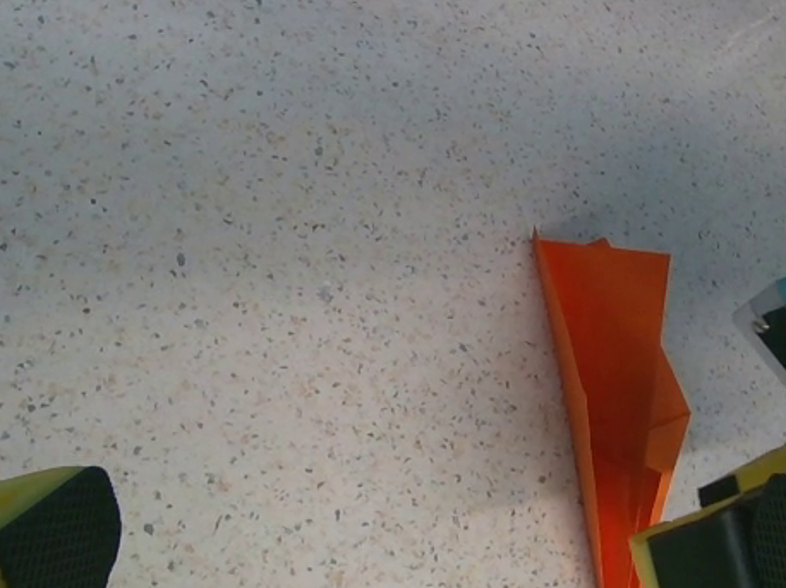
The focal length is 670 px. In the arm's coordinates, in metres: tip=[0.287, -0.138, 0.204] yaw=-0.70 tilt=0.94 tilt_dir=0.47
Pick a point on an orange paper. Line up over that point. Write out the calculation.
Orange paper: at (603, 290)
Where the gripper would land: (203, 509)
Error right in the picture ≈ 0.193 m
Error up in the picture ≈ 0.113 m
Picture right, in the arm's axes = (cos(yaw), sin(yaw)) = (cos(-0.70), sin(-0.70)) = (0.765, -0.644)
Picture up, in the arm's axes = (-sin(yaw), cos(yaw)) = (0.644, 0.765)
Move = error right × picture right + error up × picture up = 0.193 × (0.765, -0.644) + 0.113 × (0.644, 0.765) = (0.220, -0.038) m
New position = tip + move = (0.287, -0.138) + (0.220, -0.038) = (0.507, -0.176) m
Distance to move = √(0.220² + (-0.038)²) = 0.223 m
Lined up before the move (within 0.02 m)? 0.223 ≥ 0.02, so no
